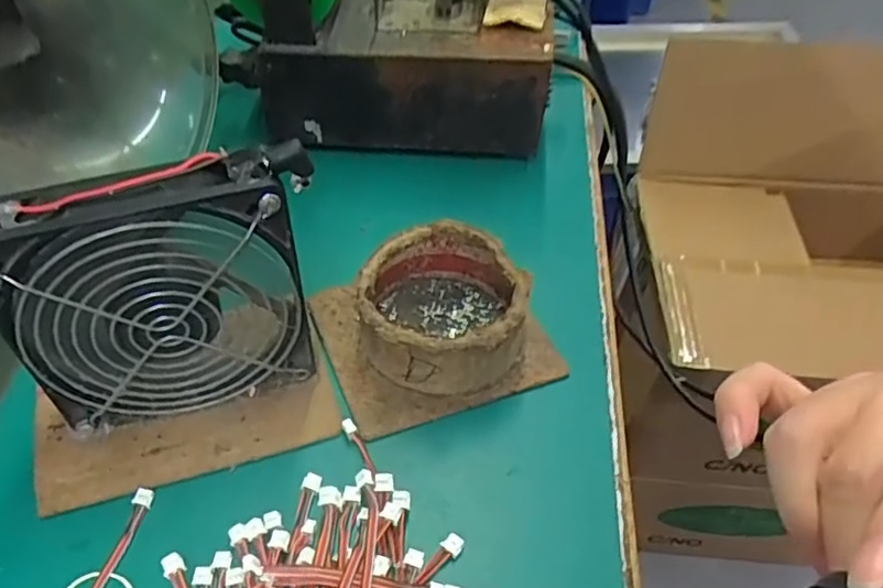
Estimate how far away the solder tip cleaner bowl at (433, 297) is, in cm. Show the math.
Edges: (355, 305), (529, 305)
True size ≈ 8.8 cm
Size in the image = 529 − 355 = 174 px
Focal length ≈ 660 px
Distance from the camera = focal length × true size / size in the image = 660 × 8.8 / 174 = 33.4 cm
